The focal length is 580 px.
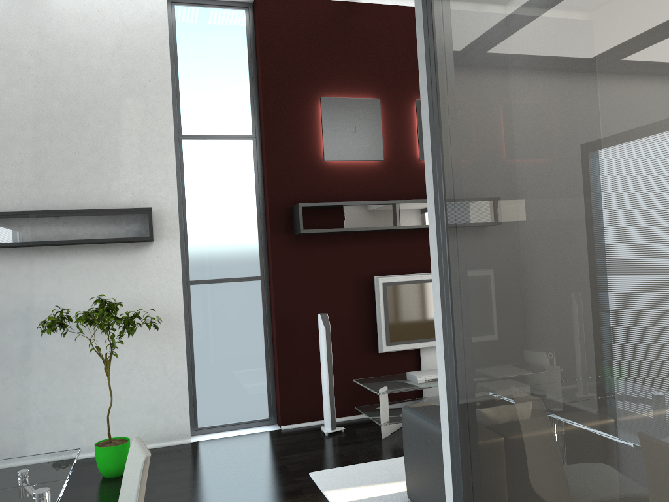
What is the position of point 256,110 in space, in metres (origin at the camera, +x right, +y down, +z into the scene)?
(-0.83, -1.49, 6.18)

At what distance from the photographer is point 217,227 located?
6.03 m

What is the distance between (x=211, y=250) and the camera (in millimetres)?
6007

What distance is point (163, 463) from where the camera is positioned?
5084 millimetres

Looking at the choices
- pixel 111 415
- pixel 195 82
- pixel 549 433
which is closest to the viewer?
pixel 549 433

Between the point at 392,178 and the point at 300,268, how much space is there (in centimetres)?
144

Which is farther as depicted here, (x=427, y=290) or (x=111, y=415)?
(x=427, y=290)

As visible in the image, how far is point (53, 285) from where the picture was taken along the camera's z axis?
5.37m

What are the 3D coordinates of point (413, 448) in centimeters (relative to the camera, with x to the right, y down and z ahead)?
(52, 129, 378)

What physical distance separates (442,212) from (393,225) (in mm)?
4347

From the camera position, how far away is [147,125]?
223 inches

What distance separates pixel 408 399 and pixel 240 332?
77.8 inches

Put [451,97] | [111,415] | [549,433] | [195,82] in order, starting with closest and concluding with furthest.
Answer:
[549,433] < [451,97] < [111,415] < [195,82]

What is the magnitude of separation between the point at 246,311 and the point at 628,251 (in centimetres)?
528

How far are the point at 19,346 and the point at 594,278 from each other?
17.7ft

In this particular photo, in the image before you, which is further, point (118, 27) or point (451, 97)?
point (118, 27)

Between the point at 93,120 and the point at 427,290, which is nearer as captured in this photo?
the point at 93,120

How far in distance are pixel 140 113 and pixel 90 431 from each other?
120 inches

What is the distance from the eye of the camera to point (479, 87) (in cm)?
151

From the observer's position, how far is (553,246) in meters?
1.26

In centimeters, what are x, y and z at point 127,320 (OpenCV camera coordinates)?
(-174, 58, 487)

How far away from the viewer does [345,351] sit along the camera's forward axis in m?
6.17

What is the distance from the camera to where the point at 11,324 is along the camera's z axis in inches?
207
